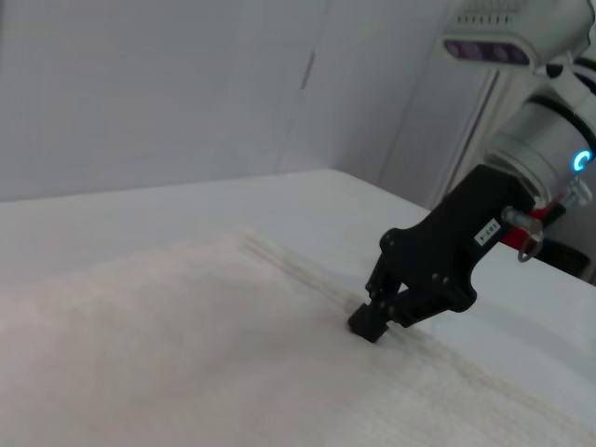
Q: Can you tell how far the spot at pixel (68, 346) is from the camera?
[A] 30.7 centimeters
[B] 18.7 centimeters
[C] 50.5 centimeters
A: [A] 30.7 centimeters
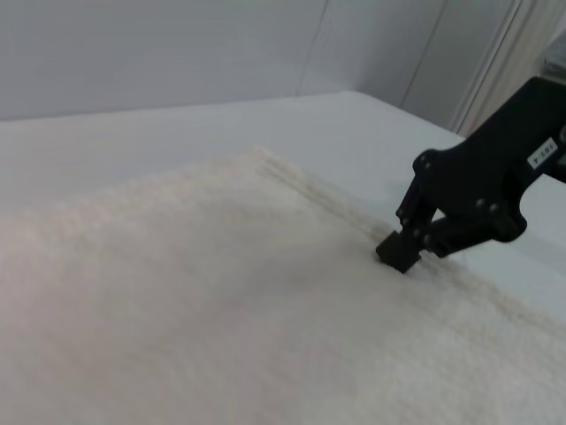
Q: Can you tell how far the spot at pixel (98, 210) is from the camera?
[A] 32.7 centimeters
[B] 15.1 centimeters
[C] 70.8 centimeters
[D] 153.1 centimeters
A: [A] 32.7 centimeters
